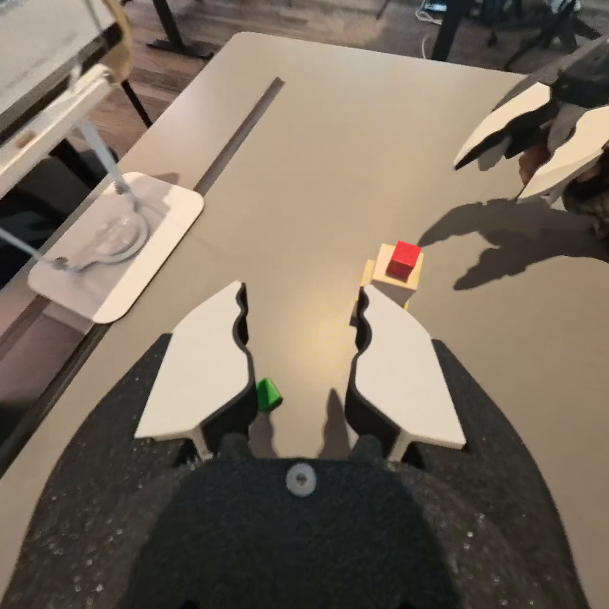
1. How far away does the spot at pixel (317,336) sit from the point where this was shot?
About 30.1 centimetres.
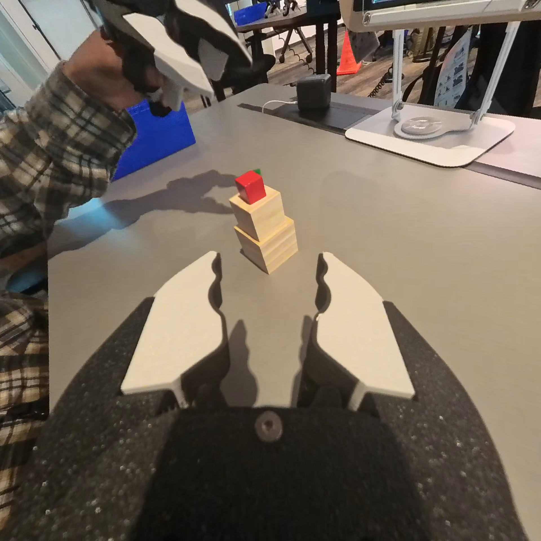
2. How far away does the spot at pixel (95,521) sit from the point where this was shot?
About 3.7 centimetres.
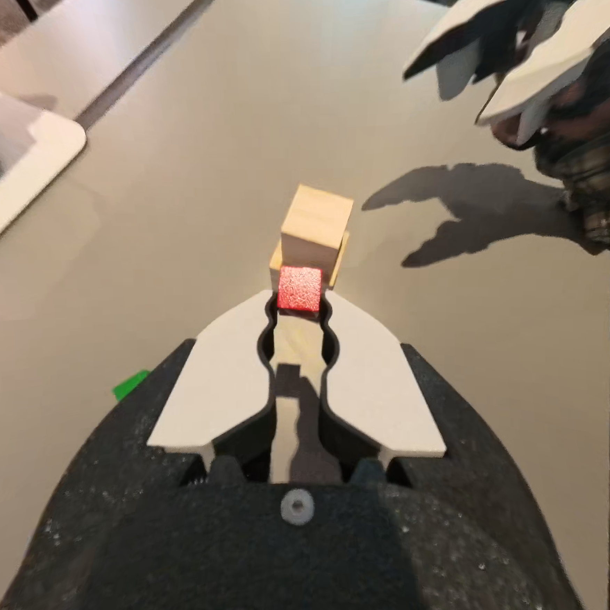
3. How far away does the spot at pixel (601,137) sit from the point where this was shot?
About 23.4 centimetres.
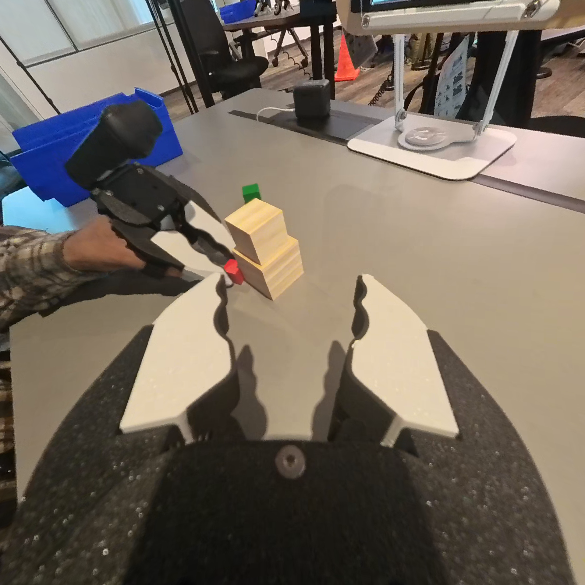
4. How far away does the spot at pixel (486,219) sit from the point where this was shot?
About 29.3 centimetres.
